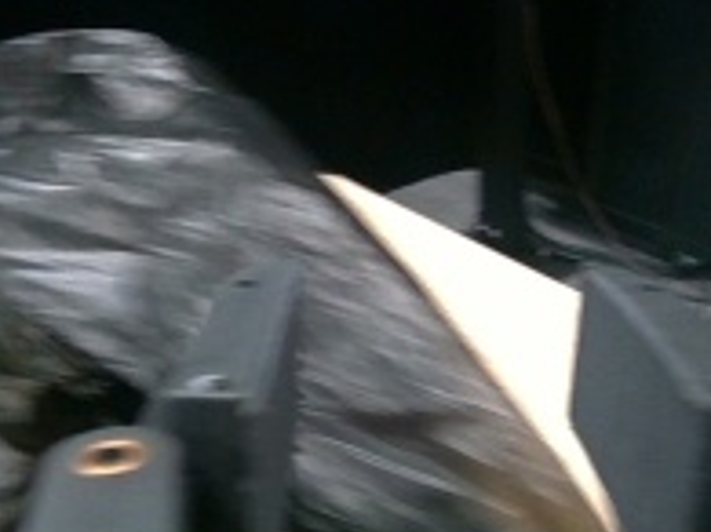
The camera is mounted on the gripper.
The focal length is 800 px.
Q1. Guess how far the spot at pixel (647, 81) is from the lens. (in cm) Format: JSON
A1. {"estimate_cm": 151.4}

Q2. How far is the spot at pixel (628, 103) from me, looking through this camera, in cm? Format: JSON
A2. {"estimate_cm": 155.2}

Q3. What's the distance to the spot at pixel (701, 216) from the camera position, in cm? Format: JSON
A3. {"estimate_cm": 160.5}

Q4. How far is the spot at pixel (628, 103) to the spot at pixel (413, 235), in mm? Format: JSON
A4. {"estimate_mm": 1075}

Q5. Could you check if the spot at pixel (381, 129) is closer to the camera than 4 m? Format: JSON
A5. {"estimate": true}

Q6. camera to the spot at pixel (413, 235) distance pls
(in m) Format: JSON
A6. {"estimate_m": 0.641}

